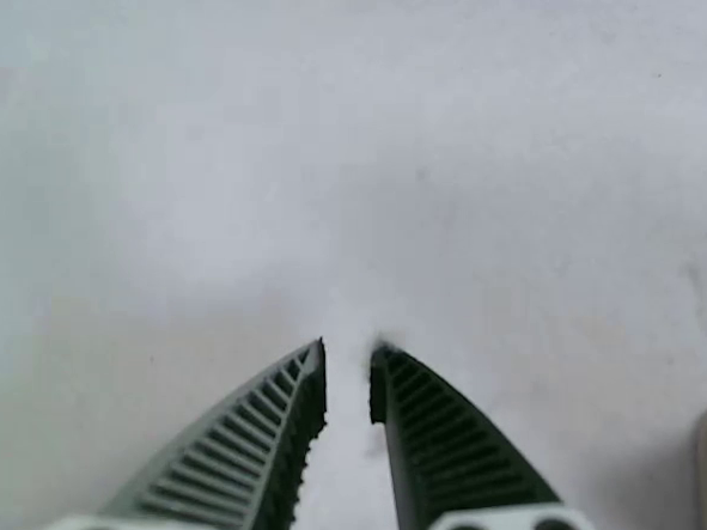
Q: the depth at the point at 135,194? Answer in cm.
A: approximately 17.6 centimetres
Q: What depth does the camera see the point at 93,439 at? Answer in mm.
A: approximately 155 millimetres
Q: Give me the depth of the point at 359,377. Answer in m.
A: approximately 0.165 metres
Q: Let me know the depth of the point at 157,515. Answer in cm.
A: approximately 8.8 centimetres
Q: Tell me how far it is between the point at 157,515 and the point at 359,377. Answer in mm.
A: approximately 83 millimetres
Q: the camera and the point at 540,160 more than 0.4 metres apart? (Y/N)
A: N
